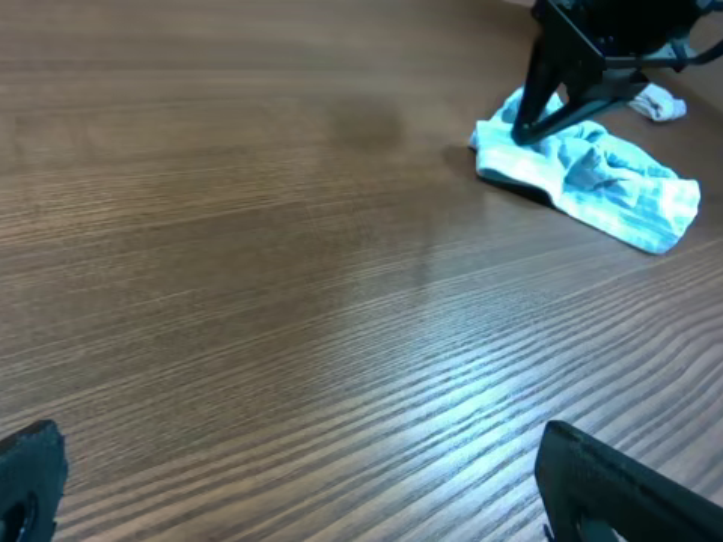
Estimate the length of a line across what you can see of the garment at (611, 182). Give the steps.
Physical size ≈ 19.4 cm
Endpoints: (478, 122), (692, 219)
Size in pixels = √((692 - 478)² + (219 - 122)²) = 235 px
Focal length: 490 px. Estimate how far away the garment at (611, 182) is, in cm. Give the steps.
Depth = focal length × physical size / size in pixels = 490 × 19.4 / 235 = 40.5 cm
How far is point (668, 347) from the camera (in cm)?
32.5
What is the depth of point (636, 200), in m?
0.398
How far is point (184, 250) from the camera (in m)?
0.255
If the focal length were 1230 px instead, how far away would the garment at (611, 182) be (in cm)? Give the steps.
Depth = focal length × physical size / size in pixels = 1230 × 19.4 / 235 = 101.5 cm
